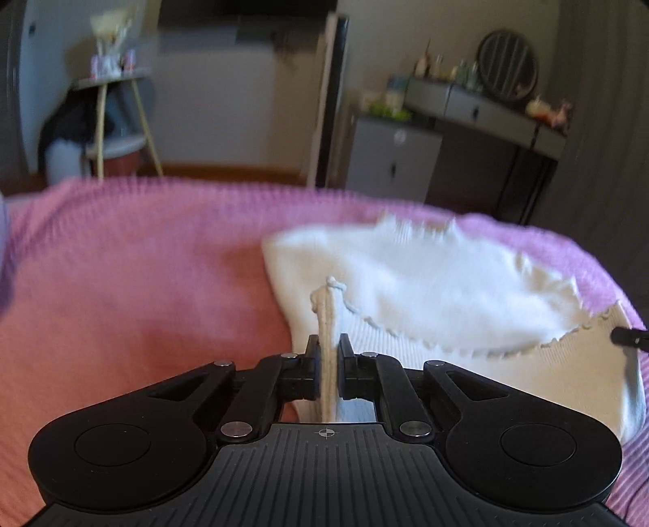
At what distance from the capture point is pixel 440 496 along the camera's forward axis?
0.040 metres

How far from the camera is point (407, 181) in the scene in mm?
1323

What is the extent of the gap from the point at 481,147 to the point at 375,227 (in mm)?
1574

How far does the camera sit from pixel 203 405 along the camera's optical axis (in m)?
0.069

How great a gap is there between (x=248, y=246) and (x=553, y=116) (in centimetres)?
182.4

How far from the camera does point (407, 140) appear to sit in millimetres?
1203

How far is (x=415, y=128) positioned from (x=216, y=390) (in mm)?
1349

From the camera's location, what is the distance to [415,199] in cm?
137.9

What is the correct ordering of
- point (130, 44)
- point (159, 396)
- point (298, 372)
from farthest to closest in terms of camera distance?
1. point (130, 44)
2. point (298, 372)
3. point (159, 396)

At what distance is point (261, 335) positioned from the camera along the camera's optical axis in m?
0.246

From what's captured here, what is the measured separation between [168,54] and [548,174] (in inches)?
88.96

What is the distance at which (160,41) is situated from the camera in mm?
1160

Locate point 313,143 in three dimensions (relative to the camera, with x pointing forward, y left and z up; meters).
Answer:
(1.397, 0.058, 0.625)

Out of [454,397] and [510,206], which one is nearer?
[454,397]

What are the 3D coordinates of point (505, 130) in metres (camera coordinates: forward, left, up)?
(1.151, -0.863, 0.673)

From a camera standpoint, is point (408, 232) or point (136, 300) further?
point (408, 232)

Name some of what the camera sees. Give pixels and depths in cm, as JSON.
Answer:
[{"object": "bed", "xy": [141, 283], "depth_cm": 27.1}]

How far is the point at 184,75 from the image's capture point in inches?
51.99
